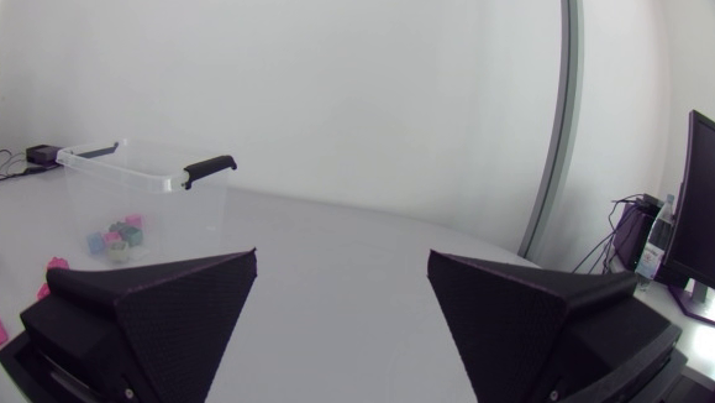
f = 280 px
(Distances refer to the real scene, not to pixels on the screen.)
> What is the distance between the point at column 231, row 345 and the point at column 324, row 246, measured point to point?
304mm
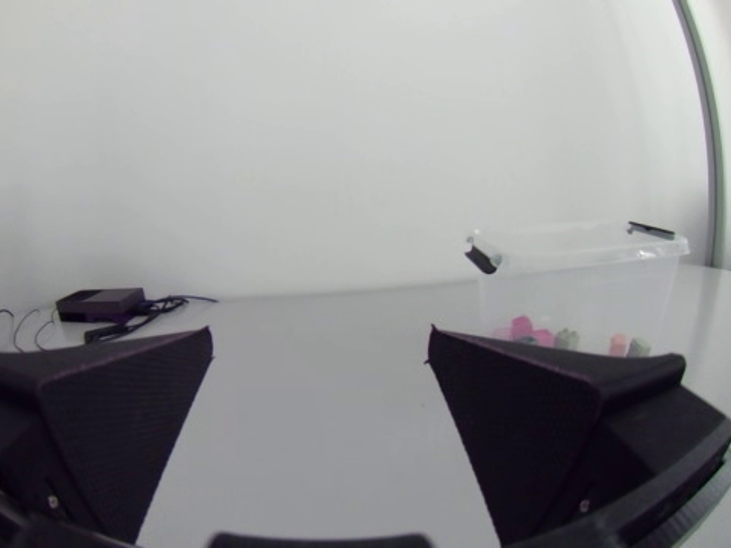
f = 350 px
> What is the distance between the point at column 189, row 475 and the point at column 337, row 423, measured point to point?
168mm
